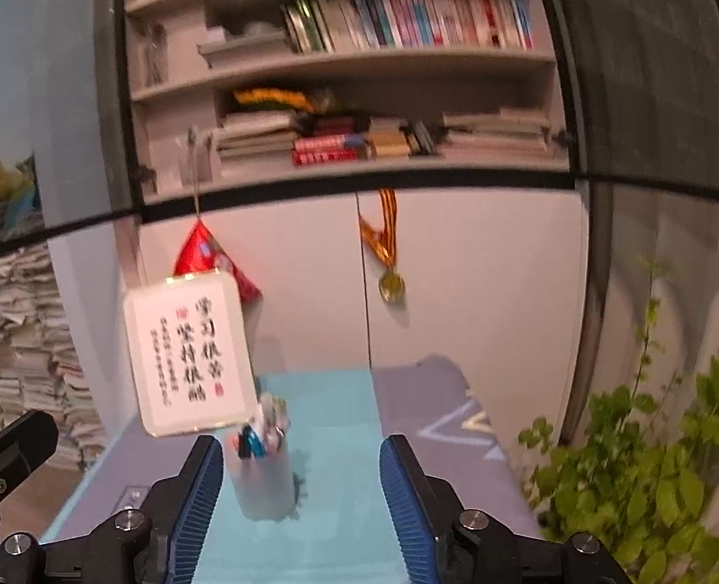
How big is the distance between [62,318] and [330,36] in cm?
108.8

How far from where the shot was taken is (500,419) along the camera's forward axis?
967mm

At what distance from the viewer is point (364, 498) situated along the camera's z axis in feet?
1.372

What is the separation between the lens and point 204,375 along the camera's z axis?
57.5 centimetres

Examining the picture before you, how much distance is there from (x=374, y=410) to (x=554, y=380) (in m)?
0.601

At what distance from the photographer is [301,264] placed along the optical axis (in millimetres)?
864

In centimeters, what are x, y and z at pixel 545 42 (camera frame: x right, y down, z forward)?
(47.8, -62.4, 76.4)

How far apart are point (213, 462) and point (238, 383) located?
20.53 inches

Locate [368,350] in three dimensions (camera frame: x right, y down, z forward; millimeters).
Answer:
(23, 137, 921)

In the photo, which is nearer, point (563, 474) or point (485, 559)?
point (485, 559)

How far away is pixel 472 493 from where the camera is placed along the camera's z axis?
411 mm

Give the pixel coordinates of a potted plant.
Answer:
[660,468]

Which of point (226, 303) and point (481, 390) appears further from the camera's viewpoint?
point (481, 390)

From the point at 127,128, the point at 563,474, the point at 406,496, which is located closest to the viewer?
the point at 406,496

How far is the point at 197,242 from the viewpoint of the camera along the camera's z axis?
78.8cm

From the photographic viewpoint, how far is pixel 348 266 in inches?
34.09

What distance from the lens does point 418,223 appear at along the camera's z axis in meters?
0.840

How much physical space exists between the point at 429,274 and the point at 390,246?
110 millimetres
